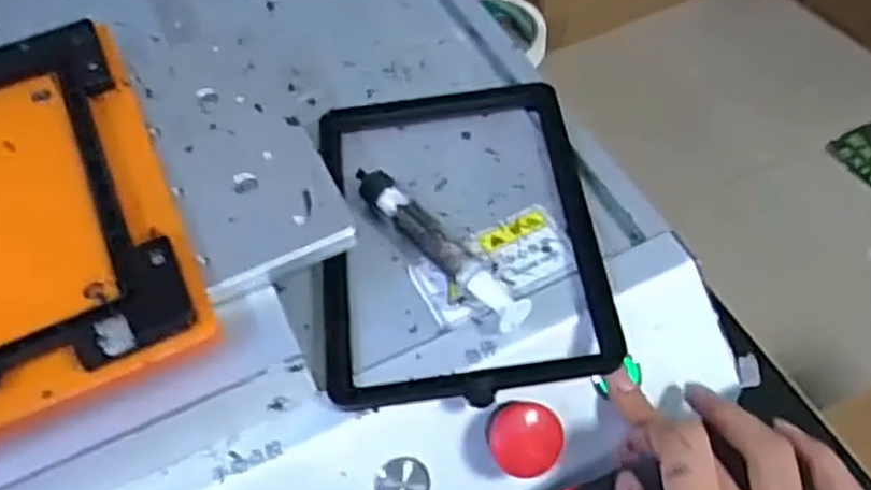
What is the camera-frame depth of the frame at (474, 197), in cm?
36.7
